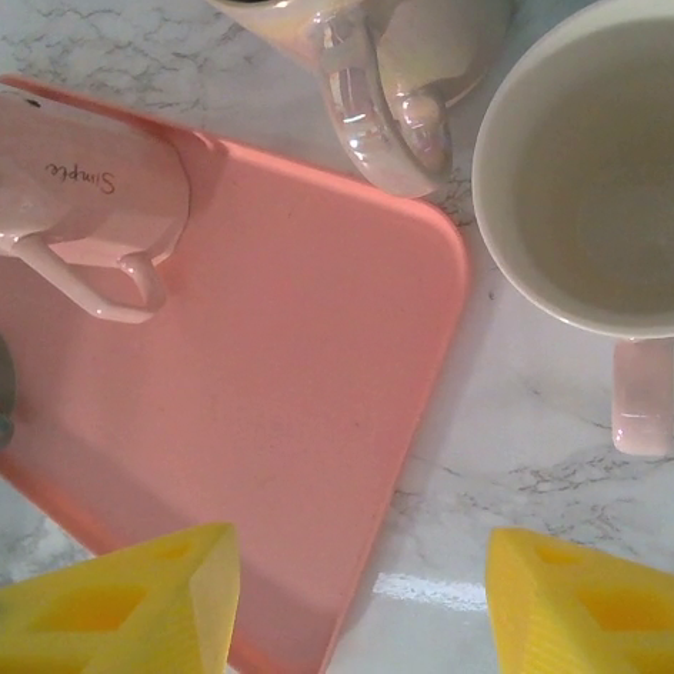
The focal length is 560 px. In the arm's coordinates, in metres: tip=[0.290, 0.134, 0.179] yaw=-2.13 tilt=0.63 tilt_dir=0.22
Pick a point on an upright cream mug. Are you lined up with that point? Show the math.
Upright cream mug: pixel (646, 160)
Where the gripper would land if lowered vertically: (541, 421)
Gap right in the picture ≈ 0.041 m
Gap up in the picture ≈ 0.102 m
Picture right, in the arm's axes = (cos(yaw), sin(yaw)) = (cos(-2.13), sin(-2.13)) = (-0.531, -0.848)
Picture up, in the arm's axes = (-sin(yaw), cos(yaw)) = (0.848, -0.531)
Move = gap right × picture right + gap up × picture up = 0.041 × (-0.531, -0.848) + 0.102 × (0.848, -0.531) = (0.065, -0.089) m
Target = tip + move = (0.290, 0.134) + (0.065, -0.089) = (0.355, 0.045) m
Distance to move = √(0.065² + (-0.089)²) = 0.110 m
Lined up (within 0.02 m)? 0.110 ≥ 0.02, so no
